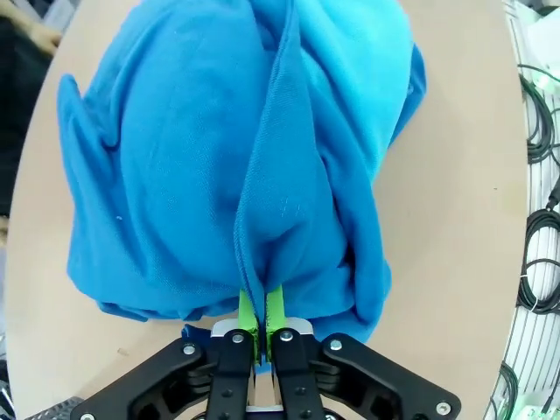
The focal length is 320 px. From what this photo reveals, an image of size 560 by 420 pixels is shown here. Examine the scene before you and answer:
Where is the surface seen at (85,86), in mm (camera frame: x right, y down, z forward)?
(-213, -146, 293)

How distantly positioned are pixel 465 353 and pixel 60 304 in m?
0.430

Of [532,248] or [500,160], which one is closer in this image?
[500,160]

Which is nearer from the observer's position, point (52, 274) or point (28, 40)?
point (52, 274)

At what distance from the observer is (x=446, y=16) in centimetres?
29.8

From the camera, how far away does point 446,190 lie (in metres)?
0.279

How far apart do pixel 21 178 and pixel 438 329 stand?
486 mm

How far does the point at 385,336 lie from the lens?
0.885 feet

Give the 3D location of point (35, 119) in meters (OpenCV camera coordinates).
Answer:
(-0.289, -0.116, 0.294)

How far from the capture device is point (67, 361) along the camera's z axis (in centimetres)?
27.2

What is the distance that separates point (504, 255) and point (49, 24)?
6.505 ft

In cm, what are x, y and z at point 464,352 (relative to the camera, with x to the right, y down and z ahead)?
(19.6, 14.1, 26.6)

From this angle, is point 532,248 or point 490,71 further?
point 532,248

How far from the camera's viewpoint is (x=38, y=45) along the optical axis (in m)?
0.399

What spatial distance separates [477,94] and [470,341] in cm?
26.9

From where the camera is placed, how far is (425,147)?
11.15 inches

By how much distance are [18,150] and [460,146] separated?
24.58 inches

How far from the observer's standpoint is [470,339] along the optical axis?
10.51 inches

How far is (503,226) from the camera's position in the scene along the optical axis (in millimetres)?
275

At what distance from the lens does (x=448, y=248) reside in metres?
0.275

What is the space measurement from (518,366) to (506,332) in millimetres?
246
